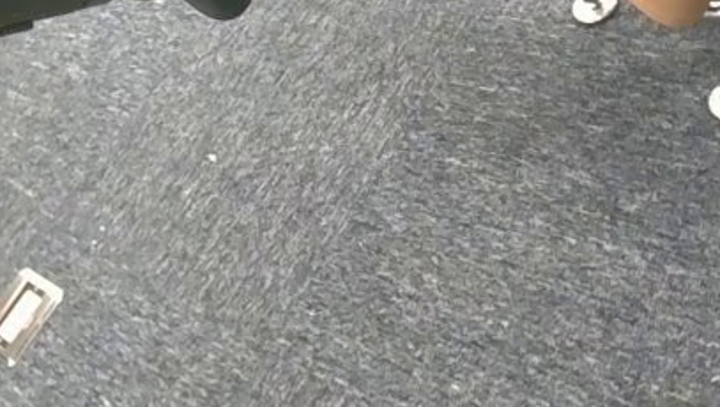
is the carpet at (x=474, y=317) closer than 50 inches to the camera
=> Yes.
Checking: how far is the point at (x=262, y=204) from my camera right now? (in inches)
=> Estimated at 34.1 inches.
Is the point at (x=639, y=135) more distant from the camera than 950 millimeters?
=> No.
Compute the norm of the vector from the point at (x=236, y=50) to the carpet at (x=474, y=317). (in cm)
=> ~56.1 centimeters
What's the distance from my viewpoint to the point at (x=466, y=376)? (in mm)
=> The depth is 646 millimeters.
